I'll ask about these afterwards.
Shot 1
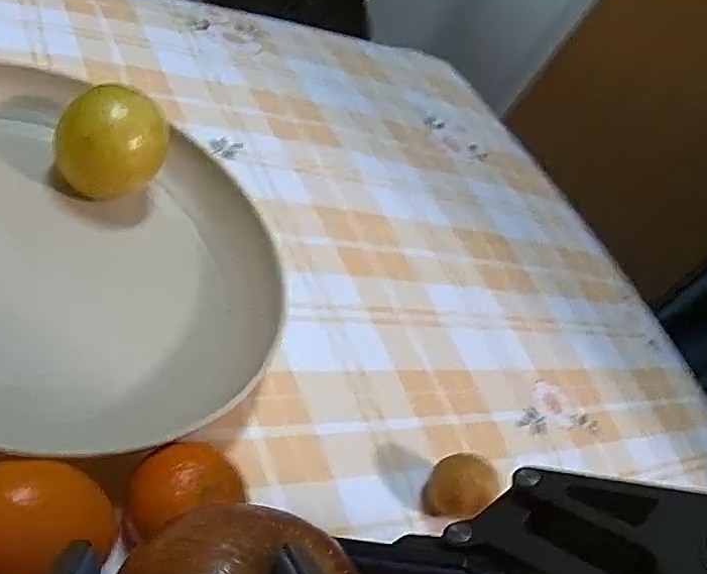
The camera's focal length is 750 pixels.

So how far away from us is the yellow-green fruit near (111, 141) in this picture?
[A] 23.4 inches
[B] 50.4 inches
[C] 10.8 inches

[C]

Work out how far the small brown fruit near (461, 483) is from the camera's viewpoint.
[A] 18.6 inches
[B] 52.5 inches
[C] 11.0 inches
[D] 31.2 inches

[C]

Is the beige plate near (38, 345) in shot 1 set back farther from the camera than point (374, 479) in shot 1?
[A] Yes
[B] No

[B]

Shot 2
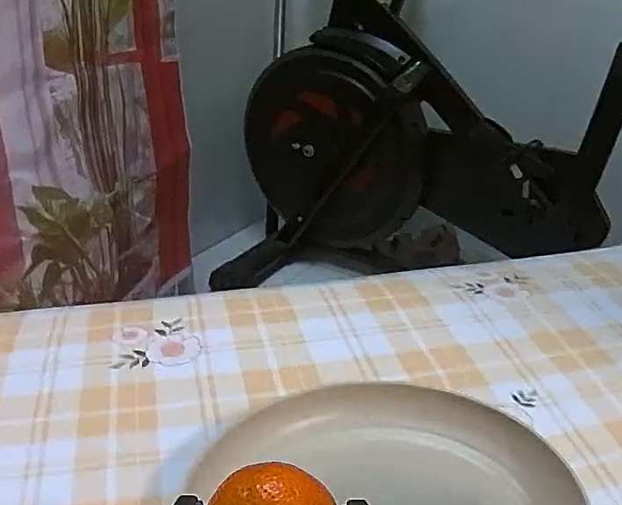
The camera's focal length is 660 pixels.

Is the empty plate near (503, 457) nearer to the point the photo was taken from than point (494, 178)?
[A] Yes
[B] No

[A]

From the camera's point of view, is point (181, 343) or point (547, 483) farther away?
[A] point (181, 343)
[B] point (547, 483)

[A]

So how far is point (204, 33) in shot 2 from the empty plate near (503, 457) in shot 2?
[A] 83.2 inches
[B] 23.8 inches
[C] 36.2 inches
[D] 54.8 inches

[D]

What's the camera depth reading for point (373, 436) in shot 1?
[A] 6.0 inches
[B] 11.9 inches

[B]

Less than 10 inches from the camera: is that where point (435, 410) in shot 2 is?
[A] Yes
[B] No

[B]

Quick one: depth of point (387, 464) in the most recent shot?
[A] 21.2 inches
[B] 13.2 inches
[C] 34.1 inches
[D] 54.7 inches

[B]

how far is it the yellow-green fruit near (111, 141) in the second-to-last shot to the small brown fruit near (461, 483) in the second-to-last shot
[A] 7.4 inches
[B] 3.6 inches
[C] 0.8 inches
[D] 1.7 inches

[A]

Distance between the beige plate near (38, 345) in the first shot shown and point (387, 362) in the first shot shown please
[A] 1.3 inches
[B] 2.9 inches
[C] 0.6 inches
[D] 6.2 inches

[D]

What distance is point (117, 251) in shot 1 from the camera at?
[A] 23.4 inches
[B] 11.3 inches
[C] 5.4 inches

[B]

